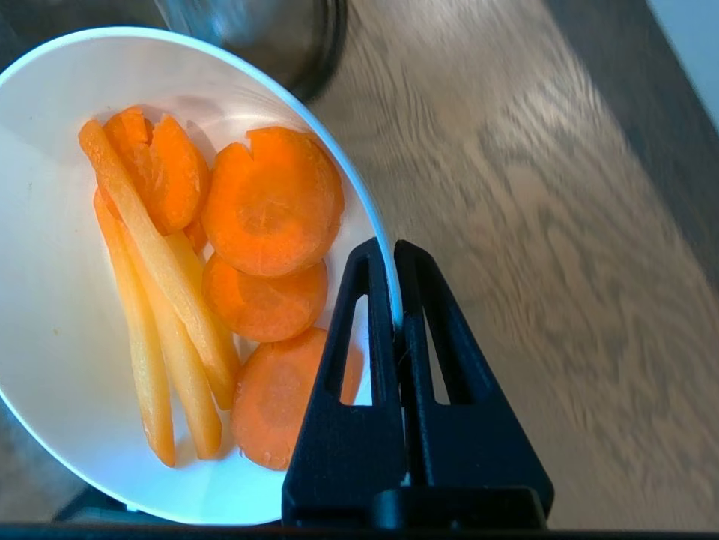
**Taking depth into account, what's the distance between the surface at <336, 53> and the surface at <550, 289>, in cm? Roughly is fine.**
roughly 40 cm

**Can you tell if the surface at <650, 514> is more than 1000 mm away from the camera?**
nope

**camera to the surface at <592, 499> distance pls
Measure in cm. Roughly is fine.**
roughly 72 cm

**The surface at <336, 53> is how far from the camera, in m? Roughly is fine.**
roughly 0.56 m

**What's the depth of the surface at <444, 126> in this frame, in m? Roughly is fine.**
roughly 0.58 m

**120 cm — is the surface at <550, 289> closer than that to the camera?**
yep

